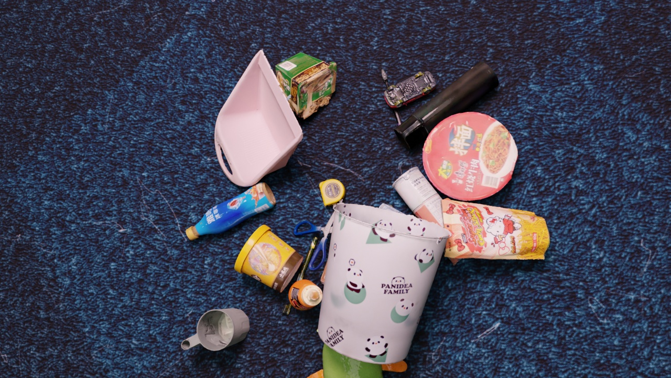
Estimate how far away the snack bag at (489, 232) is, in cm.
97.5
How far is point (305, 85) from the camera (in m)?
1.060
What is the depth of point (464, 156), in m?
1.010
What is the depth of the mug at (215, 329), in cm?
105.5
